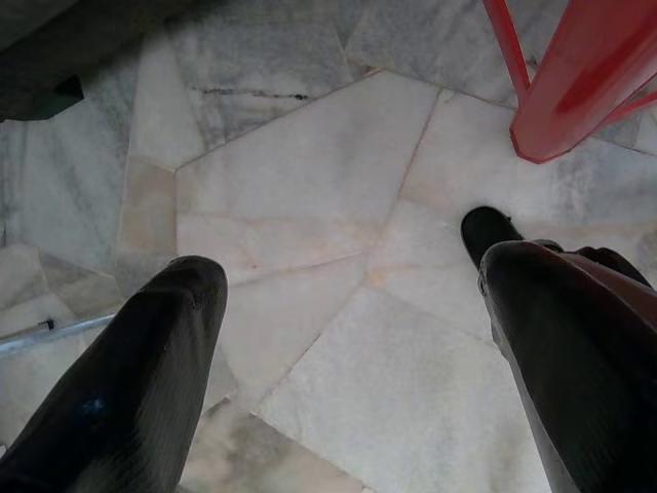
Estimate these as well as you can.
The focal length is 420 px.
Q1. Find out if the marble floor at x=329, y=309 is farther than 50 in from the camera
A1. No.

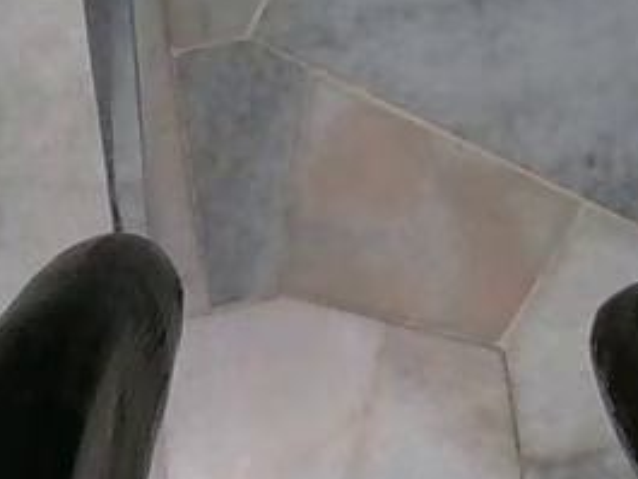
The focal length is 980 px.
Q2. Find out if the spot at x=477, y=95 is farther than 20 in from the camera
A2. Yes.

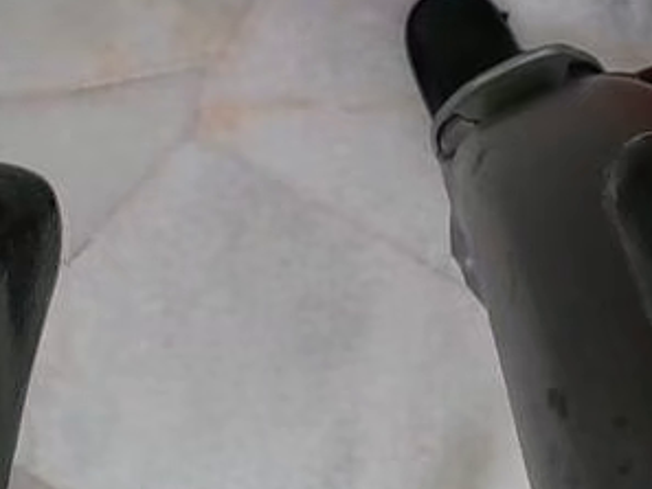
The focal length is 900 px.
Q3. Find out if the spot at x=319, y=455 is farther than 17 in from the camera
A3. Yes.

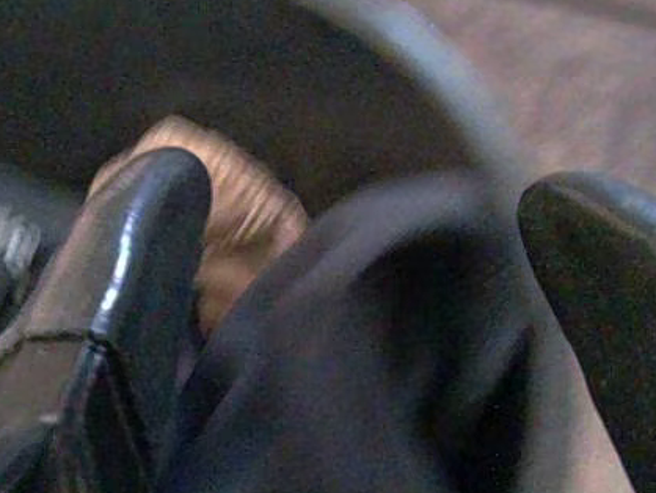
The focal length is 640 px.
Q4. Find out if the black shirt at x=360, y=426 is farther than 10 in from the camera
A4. No.

